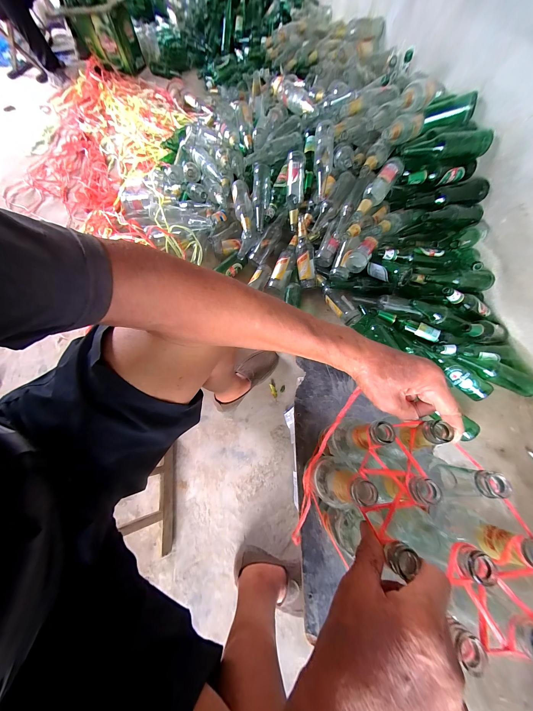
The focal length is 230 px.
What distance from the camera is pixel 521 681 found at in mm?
557

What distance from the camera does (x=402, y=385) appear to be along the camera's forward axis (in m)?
0.252

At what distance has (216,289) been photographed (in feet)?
0.699

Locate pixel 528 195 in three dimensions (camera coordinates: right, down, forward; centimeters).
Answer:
(82.0, -50.0, 71.0)

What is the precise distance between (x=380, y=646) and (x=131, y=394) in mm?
329

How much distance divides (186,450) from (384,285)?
931mm

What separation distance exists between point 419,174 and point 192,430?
117.7 centimetres

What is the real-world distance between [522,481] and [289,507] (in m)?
0.729

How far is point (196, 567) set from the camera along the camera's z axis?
2.027 ft

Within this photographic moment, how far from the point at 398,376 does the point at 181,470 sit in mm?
697

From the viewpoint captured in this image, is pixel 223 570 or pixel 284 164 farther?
pixel 284 164

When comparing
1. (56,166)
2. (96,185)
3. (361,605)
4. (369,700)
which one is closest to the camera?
(369,700)

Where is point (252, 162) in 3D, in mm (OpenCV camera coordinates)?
(-57, -767, 904)

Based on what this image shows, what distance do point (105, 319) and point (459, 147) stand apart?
1.205 m

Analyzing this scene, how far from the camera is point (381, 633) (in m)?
0.168

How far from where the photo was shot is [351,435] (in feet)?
1.081

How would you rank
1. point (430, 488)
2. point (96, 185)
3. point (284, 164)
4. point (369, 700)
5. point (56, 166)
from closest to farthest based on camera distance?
point (369, 700) → point (430, 488) → point (284, 164) → point (96, 185) → point (56, 166)

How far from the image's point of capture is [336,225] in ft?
2.878

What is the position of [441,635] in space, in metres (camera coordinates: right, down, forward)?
(0.123, 0.196, 0.159)

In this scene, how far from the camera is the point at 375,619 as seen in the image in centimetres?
17.6

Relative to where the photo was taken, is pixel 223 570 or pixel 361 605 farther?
pixel 223 570

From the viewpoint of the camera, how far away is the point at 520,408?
0.782 metres

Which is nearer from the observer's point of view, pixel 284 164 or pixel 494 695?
pixel 494 695
